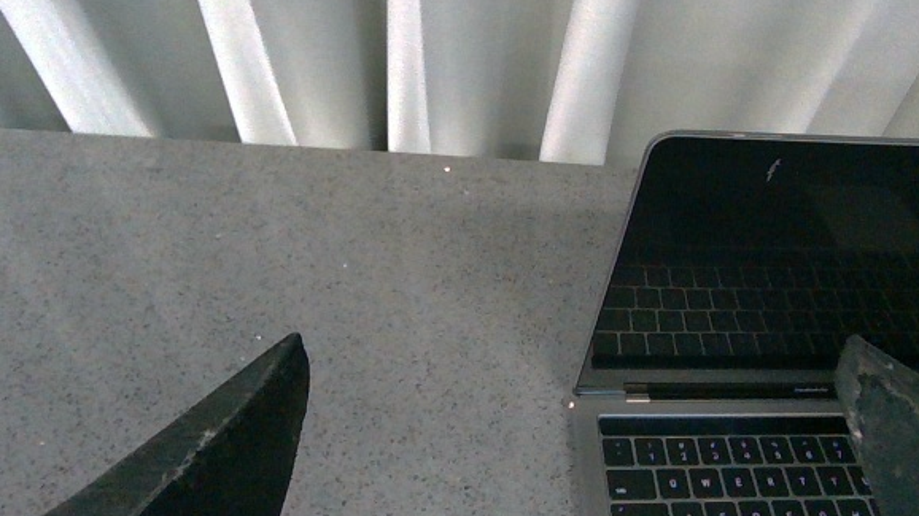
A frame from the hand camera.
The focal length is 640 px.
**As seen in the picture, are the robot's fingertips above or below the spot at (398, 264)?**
Below.

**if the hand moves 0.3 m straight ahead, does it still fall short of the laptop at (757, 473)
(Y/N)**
N.

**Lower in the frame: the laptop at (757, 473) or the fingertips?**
The laptop at (757, 473).

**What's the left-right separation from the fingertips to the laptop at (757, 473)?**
Right 13.1 cm.

